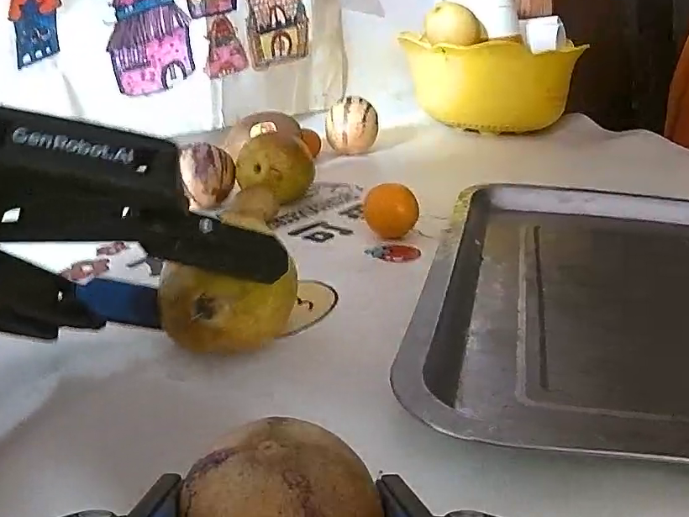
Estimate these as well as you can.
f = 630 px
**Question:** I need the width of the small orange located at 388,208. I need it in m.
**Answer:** 0.033

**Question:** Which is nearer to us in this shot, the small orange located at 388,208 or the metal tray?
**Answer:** metal tray

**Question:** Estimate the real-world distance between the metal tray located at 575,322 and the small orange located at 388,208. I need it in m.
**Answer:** 0.136

